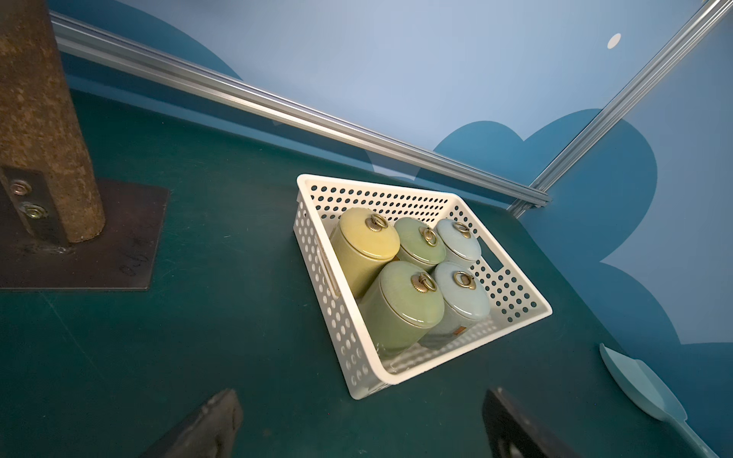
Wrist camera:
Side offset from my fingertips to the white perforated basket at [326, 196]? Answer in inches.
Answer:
1.9 inches left.
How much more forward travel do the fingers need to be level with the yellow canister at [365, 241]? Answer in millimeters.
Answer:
Still 190 millimeters.
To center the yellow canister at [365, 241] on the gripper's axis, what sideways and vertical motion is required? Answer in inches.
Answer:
Move 0.1 inches right and 1.3 inches down.
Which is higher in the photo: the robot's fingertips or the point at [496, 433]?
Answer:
In the photo, the robot's fingertips appear higher than the point at [496, 433].
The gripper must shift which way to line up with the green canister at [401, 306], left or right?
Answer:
Pretty sure it's right.
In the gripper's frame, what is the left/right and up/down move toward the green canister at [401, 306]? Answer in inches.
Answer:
Move the gripper 1.5 inches right and 2.8 inches down.
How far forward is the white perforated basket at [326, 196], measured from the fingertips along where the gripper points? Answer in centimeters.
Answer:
28.6 centimeters along the approach axis.
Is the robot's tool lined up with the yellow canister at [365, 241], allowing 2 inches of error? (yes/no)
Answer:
yes
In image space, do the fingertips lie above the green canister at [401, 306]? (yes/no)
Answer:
No.
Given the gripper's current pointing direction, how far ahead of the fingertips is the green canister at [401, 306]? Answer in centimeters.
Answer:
13.3 centimeters more.
